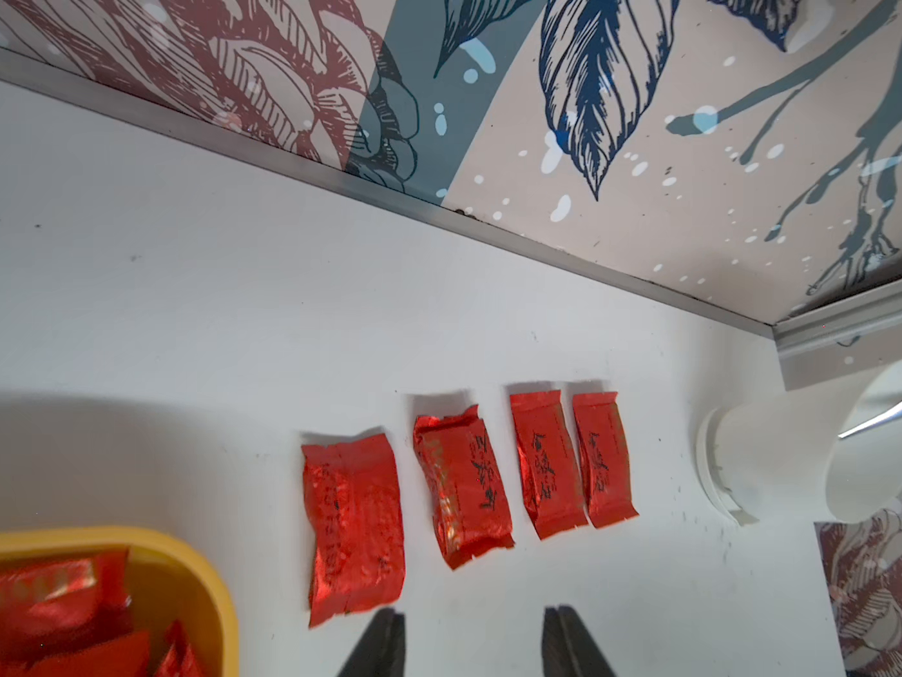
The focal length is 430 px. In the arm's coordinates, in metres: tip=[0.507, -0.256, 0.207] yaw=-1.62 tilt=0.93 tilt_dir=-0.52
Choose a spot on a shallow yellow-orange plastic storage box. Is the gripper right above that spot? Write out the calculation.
Shallow yellow-orange plastic storage box: at (173, 576)
Going straight down, the gripper lands at: (315, 573)
Error right in the image ~ -0.063 m
Error up in the image ~ 0.003 m
Image right, in the arm's axes = (cos(yaw), sin(yaw)) = (cos(-1.62), sin(-1.62)) = (-0.049, -0.999)
Image up, in the arm's axes = (-sin(yaw), cos(yaw)) = (0.999, -0.049)
Move = error right * image right + error up * image up = -0.063 * (-0.049, -0.999) + 0.003 * (0.999, -0.049) = (0.006, 0.063) m
Target = tip + move = (0.507, -0.256) + (0.006, 0.063) = (0.513, -0.193) m
Distance to move = sqrt(0.006**2 + 0.063**2) = 0.063 m
Lined up (within 0.02 m)? 0.063 >= 0.02, so no
